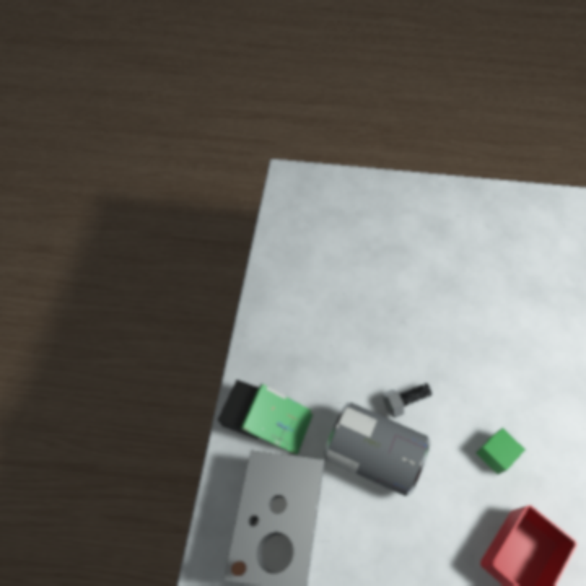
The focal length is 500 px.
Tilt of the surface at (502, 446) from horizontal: 1 deg
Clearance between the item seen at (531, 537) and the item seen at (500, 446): 4 cm
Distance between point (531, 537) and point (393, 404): 22 cm
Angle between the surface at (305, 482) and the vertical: 90 deg
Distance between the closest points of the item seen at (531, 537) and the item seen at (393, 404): 16 cm
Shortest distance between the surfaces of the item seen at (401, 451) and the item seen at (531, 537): 11 cm
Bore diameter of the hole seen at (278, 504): 2 cm
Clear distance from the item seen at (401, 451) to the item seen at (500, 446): 7 cm
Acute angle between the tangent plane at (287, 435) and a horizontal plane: 34 deg
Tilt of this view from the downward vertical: 29 deg
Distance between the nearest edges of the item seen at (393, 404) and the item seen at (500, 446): 9 cm
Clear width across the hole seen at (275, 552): 4 cm
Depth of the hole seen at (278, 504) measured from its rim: 3 cm
